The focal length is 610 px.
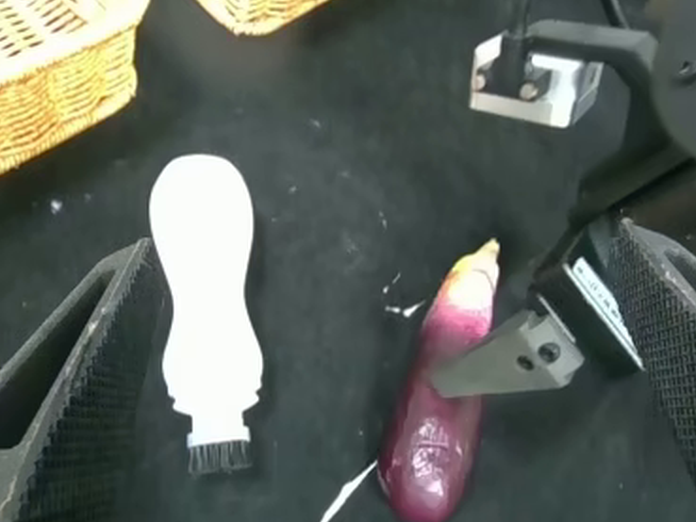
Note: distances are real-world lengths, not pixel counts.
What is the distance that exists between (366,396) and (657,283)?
211 millimetres

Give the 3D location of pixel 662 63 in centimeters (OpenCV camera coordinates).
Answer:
(8.1, -5.1, 15.9)

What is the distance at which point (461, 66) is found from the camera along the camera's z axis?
432 millimetres

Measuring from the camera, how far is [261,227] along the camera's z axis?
1.059 ft

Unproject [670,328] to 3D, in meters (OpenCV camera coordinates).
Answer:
(0.055, 0.012, 0.104)

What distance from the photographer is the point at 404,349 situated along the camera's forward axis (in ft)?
1.059

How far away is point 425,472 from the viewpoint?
0.265 m

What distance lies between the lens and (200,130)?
337mm

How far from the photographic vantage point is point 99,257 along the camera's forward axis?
11.32 inches

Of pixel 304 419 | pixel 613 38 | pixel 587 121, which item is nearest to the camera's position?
pixel 613 38

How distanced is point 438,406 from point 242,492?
95mm

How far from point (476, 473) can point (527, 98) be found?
0.188 metres

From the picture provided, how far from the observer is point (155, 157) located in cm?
32.1

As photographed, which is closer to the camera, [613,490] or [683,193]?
[683,193]

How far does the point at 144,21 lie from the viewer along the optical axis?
0.355 metres

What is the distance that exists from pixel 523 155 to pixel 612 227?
202mm

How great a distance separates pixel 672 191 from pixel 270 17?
10.49 inches

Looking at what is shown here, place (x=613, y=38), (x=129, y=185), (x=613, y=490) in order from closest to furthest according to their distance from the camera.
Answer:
(x=613, y=38) → (x=129, y=185) → (x=613, y=490)

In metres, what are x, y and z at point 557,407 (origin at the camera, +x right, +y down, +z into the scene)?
(0.117, 0.082, 0.341)

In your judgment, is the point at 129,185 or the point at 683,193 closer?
the point at 683,193

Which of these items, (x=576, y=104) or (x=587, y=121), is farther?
(x=587, y=121)

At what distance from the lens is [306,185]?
0.344 m

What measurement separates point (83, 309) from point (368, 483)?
0.218m
